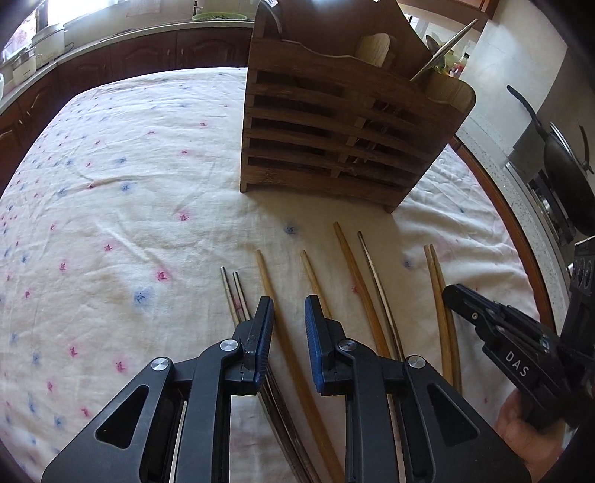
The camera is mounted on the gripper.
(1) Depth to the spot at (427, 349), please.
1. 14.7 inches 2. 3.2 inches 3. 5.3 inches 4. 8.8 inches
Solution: 3.
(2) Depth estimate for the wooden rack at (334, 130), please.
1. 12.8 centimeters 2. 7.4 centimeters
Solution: 1.
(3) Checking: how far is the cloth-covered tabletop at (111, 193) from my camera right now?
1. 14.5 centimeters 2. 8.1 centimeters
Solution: 1.
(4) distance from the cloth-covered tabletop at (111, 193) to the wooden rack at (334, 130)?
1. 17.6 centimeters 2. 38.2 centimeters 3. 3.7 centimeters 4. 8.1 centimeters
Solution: 1.
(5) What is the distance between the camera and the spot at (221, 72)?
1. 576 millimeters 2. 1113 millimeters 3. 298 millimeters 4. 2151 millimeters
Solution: 3.
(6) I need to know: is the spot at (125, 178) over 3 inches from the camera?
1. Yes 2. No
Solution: 1.
